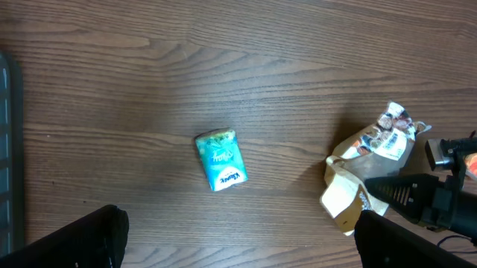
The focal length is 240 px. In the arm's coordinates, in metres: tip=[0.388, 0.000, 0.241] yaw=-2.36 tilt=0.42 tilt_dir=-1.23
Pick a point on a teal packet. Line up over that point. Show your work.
Teal packet: at (218, 146)
Going straight down, the gripper lands at: (206, 148)
Gap right in the image ≈ 0.013 m
Gap up in the image ≈ 0.004 m
Image right, in the arm's axes = (cos(yaw), sin(yaw)) = (cos(-2.36), sin(-2.36)) = (-0.710, -0.704)
Image up, in the arm's axes = (-sin(yaw), cos(yaw)) = (0.704, -0.710)
Move = gap right × image right + gap up × image up = 0.013 × (-0.710, -0.704) + 0.004 × (0.704, -0.710) = (-0.006, -0.012) m
Goal = tip + move = (0.388, 0.000) + (-0.006, -0.012) = (0.382, -0.012) m
Length of the move = √((-0.006)² + (-0.012)²) = 0.013 m
Already lined up (within 0.02 m)? 0.013 < 0.02, so yes
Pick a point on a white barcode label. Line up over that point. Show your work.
White barcode label: at (391, 150)
Going straight down, the gripper lands at: (206, 148)
Gap right in the image ≈ 0.244 m
Gap up in the image ≈ -0.001 m
Image right, in the arm's axes = (cos(yaw), sin(yaw)) = (cos(-2.36), sin(-2.36)) = (-0.710, -0.704)
Image up, in the arm's axes = (-sin(yaw), cos(yaw)) = (0.704, -0.710)
Move = gap right × image right + gap up × image up = 0.244 × (-0.710, -0.704) + (-0.001) × (0.704, -0.710) = (-0.174, -0.171) m
Goal = tip + move = (0.388, 0.000) + (-0.174, -0.171) = (0.214, -0.171) m
Length of the move = √((-0.174)² + (-0.171)²) = 0.244 m
Already lined up (within 0.02 m)? 0.244 ≥ 0.02, so no
